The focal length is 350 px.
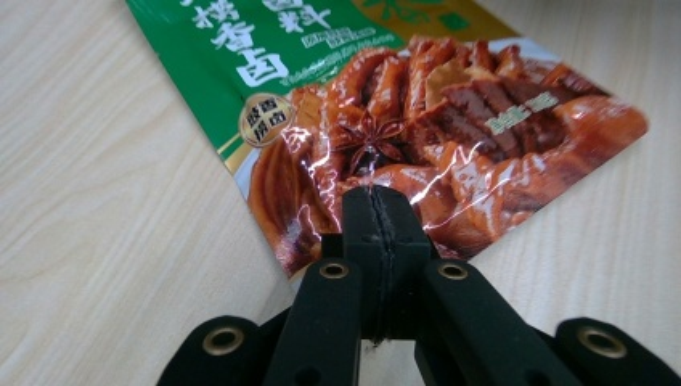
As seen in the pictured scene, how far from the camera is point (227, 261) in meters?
0.13

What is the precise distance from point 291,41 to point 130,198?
103 millimetres

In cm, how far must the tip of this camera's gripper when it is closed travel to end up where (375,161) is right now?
2.8

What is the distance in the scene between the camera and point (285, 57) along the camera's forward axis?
0.540 ft

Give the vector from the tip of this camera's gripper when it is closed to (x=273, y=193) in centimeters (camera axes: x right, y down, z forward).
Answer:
(-3.5, -0.6, 2.0)

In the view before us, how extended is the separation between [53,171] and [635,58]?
283 mm

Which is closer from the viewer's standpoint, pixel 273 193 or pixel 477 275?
pixel 477 275

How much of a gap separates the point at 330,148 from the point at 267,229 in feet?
0.13

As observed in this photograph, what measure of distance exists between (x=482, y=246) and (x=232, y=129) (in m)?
0.11

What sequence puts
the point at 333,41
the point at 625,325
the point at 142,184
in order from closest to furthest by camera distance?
the point at 625,325
the point at 142,184
the point at 333,41

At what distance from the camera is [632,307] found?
122mm

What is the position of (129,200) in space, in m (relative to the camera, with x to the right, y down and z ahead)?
(-0.085, 0.003, 0.140)

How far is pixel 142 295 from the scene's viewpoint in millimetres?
123

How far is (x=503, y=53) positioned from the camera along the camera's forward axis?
17.1cm

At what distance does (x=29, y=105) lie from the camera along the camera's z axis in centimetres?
16.3

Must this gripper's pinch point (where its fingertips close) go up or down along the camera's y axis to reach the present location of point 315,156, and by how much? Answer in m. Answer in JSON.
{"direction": "up", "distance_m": 0.020}

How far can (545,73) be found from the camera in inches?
6.48

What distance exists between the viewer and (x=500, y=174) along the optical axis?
13.4 centimetres

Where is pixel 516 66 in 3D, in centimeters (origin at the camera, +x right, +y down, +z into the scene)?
(8.5, -6.0, 16.6)

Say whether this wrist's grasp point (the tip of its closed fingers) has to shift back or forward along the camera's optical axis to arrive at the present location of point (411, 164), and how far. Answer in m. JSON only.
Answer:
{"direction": "forward", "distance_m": 0.020}

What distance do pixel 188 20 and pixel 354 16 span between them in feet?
0.28

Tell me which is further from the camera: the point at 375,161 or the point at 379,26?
the point at 379,26

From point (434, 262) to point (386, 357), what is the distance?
0.05 m

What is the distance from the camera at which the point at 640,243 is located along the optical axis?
0.435 feet

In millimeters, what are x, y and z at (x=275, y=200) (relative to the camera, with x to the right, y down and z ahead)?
(-24, 3, 131)

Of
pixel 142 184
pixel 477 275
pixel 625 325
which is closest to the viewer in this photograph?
pixel 477 275

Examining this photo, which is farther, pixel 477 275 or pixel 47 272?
pixel 47 272
